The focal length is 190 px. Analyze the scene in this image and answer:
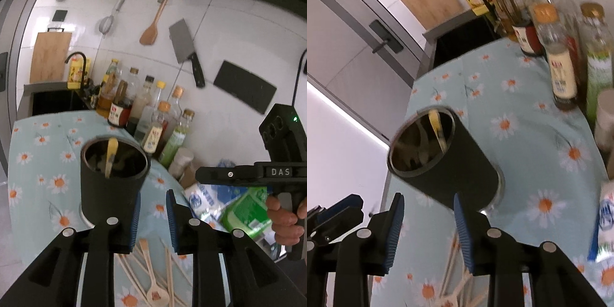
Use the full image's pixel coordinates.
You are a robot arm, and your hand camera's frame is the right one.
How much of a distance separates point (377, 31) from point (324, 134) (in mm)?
937

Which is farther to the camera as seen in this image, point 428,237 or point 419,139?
point 428,237

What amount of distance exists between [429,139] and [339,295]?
9.72 inches

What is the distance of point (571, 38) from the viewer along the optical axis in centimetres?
21.3

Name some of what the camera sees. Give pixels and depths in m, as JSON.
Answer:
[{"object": "pale wooden utensil", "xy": [438, 125], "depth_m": 0.248}, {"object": "black cylindrical utensil holder", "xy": [448, 168], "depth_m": 0.204}, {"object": "wooden spoon", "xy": [448, 304], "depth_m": 0.234}]

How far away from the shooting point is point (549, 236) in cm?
23.6

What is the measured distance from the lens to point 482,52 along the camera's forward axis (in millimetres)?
577

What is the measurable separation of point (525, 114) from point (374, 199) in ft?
5.39

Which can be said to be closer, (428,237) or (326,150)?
(428,237)

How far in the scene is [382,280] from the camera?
1.011 feet

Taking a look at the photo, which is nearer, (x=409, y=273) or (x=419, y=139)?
(x=419, y=139)

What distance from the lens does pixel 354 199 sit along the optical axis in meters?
0.16

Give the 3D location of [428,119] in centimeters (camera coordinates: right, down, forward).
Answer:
(-4.3, -4.6, 25.6)

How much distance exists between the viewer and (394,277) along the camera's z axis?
0.994 ft

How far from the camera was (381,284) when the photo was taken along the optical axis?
304mm

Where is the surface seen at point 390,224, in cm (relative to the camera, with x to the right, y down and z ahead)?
(-3.3, 3.5, 8.4)

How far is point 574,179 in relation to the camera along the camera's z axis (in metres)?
0.26

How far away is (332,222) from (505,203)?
0.25m
